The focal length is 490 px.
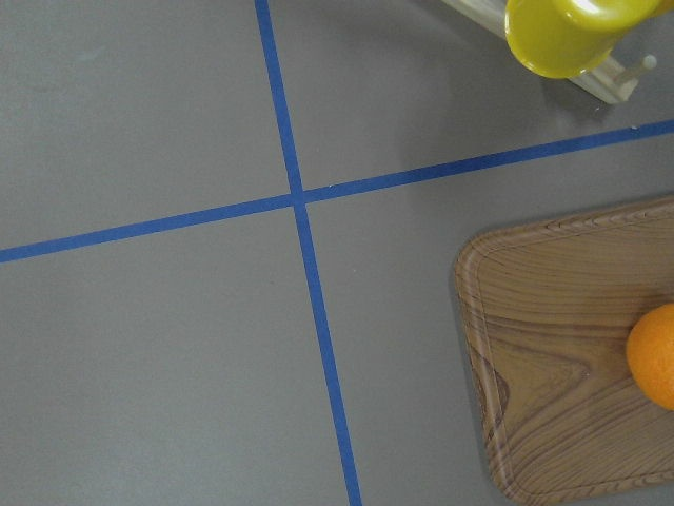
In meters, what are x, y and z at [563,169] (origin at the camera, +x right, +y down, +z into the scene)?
(0.176, -0.066, 0.378)

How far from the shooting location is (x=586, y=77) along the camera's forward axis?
1.167 ft

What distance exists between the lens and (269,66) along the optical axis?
381 mm

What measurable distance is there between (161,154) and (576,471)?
40.4 centimetres

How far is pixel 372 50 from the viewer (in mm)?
378

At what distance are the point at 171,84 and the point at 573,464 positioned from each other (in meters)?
0.43

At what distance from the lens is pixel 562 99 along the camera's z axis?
0.38m

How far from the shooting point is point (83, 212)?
0.39m

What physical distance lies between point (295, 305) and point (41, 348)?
0.686 feet

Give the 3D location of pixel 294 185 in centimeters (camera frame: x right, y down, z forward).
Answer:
(-3.3, -5.5, 38.5)

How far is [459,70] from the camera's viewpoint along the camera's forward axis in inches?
14.83

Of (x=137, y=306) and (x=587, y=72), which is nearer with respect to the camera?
(x=587, y=72)

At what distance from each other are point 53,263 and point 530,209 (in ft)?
1.25

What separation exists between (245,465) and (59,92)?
33.2cm

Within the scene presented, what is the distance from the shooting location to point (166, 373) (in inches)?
15.46

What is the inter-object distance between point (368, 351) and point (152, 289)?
179 millimetres

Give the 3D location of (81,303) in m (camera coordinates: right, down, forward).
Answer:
(-0.205, 0.039, 0.392)

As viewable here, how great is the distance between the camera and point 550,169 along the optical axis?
14.90 inches

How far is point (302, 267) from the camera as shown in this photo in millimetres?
387

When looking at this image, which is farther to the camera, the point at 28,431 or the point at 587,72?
the point at 28,431
